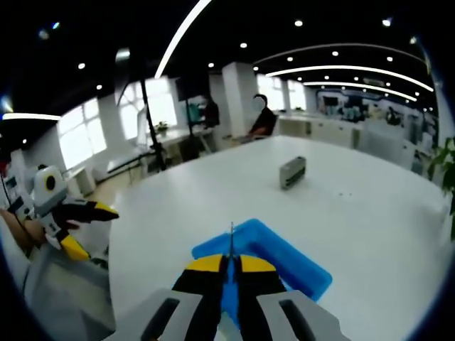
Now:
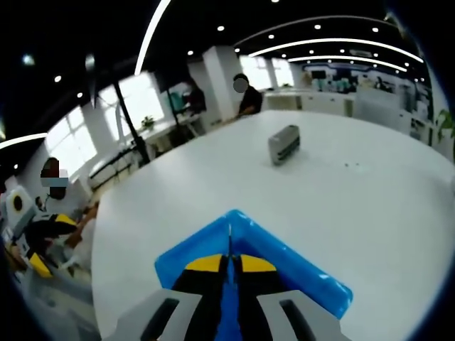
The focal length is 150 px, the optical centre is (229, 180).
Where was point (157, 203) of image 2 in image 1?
[177, 208]
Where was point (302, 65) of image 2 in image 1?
[316, 89]
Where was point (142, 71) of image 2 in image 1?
[162, 75]
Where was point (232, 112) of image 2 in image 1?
[243, 130]
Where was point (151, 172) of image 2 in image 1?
[166, 179]
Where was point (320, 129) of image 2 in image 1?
[325, 160]
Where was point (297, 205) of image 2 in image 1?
[297, 223]
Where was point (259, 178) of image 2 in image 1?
[268, 199]
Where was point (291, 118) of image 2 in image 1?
[299, 147]
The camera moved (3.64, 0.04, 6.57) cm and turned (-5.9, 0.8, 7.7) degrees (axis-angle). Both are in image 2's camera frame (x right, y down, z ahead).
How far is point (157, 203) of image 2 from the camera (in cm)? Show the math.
Match in image 1: (177, 208)
Lens distortion: too large to triangulate
Depth ≈ 34.0 cm
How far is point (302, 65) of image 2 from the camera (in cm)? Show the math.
Match in image 1: (316, 89)
Lens distortion: too large to triangulate
Depth ≈ 414.3 cm
